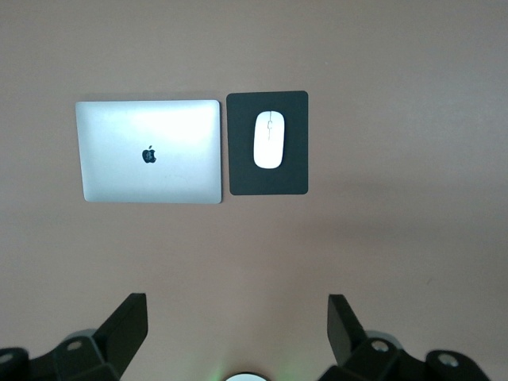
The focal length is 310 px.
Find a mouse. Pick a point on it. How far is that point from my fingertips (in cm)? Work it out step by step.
Where the fingertips would meet: pixel (237, 310), depth ≈ 16.4 cm
Mouse: pixel (269, 140), depth ≈ 61.5 cm
Forward = object depth − fingertip depth = 61.5 − 16.4 = 45.1 cm
Right of the fingertips ≈ 3.6 cm
Down from the fingertips ≈ -17.0 cm
Straight-line distance = √(forward² + right² + down²) = √(45.1² + 3.6² + (-17.0)²) = 48.3 cm
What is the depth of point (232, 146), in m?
0.637
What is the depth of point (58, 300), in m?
0.725
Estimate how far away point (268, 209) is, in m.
0.656
